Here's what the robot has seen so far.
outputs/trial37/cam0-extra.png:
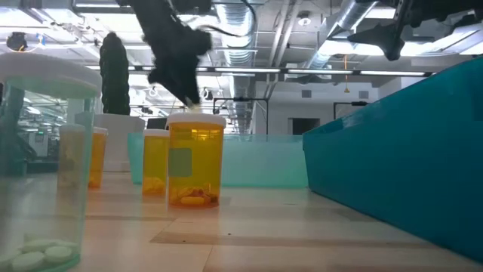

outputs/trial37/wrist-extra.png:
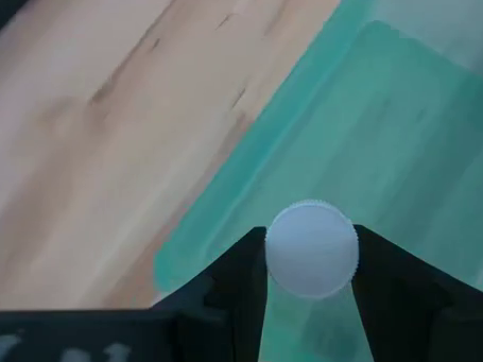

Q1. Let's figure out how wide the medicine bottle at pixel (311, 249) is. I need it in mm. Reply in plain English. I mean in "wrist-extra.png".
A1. My estimate is 24 millimeters.

